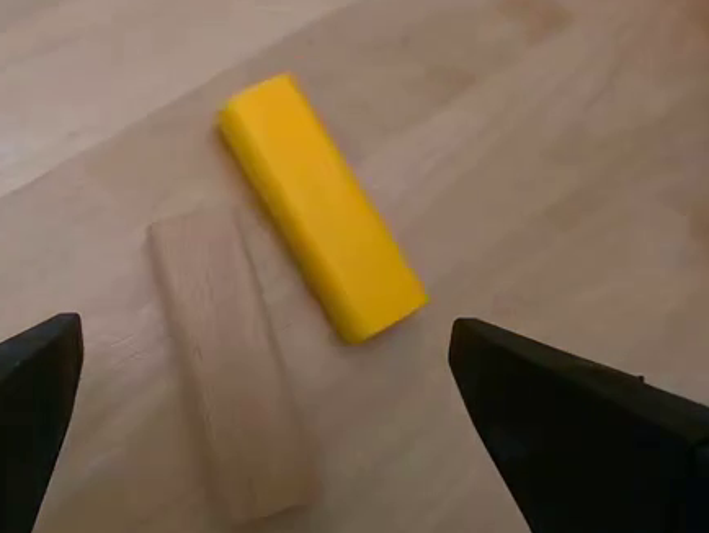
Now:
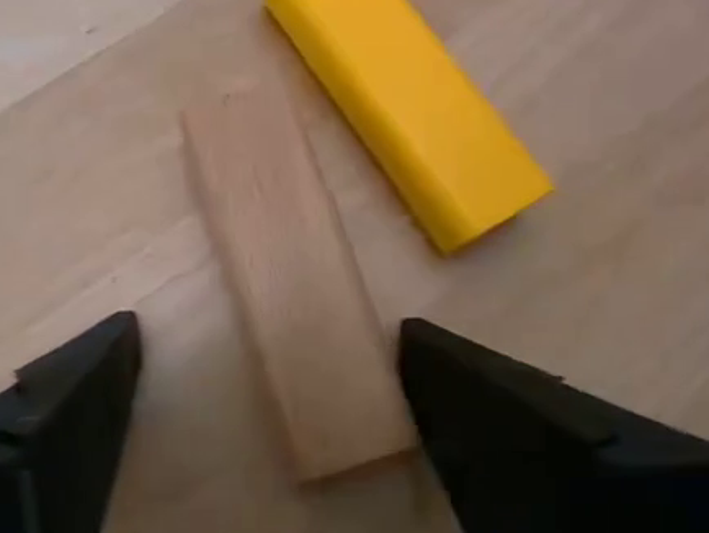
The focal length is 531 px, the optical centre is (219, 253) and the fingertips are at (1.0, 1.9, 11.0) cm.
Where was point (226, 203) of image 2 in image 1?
[183, 301]
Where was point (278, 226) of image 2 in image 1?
[222, 321]
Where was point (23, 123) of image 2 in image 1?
[9, 215]
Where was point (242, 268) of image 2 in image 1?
[192, 353]
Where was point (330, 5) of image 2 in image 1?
[269, 144]
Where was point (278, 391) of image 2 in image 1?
[217, 451]
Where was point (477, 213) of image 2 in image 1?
[370, 320]
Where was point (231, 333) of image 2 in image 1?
[181, 400]
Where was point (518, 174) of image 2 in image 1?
[402, 291]
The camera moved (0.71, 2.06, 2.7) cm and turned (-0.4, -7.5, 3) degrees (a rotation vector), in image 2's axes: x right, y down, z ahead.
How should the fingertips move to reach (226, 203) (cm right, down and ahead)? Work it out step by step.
Match in image 1: (183, 301)
Lens distortion: small
With the camera's turn undone = (183, 301) rotated by (0.4, 7.5, -3) degrees = (255, 297)
Shift in y = 297 - 203 = 94 px
Pixels from centre = 297 - 253 = 44 px
Depth = (focal length * move down - pixels from centre * move ahead) / shift = (531 * 2.06 - 44 * 2.7) / 94 = (1093.86 - 118.8) / 94 = 975.06 / 94 = 10.4 cm
Right of the camera = (x - centre x) * depth / focal length = (226 - 219) * 10.4 / 531 = 0.1 cm
Down from the camera = (y - centre y) * depth / focal length = (203 - 253) * 10.4 / 531 = -1.0 cm
From the fingertips = (right, down, depth) - fingertips = (0.1, -1.0, 10.4) - (1.0, 1.9, 11.0) = (-0.9, -2.9, -0.6) cm
Between the fingers? no
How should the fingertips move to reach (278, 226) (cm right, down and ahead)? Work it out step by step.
Match in image 1: (222, 321)
Lens distortion: small
With the camera's turn undone = (222, 321) rotated by (0.4, 7.5, -3) degrees = (295, 316)
Shift in y = 316 - 226 = 90 px
Pixels from centre = 316 - 253 = 63 px
Depth = (focal length * move down - pixels from centre * move ahead) / shift = (531 * 2.06 - 63 * 2.7) / 90 = (1093.86 - 170.1) / 90 = 923.76 / 90 = 10.3 cm
Right of the camera = (x - centre x) * depth / focal length = (278 - 219) * 10.3 / 531 = 1.1 cm
Down from the camera = (y - centre y) * depth / focal length = (226 - 253) * 10.3 / 531 = -0.5 cm
From the fingertips = (right, down, depth) - fingertips = (1.1, -0.5, 10.3) - (1.0, 1.9, 11.0) = (0.1, -2.4, -0.7) cm
Between the fingers? no
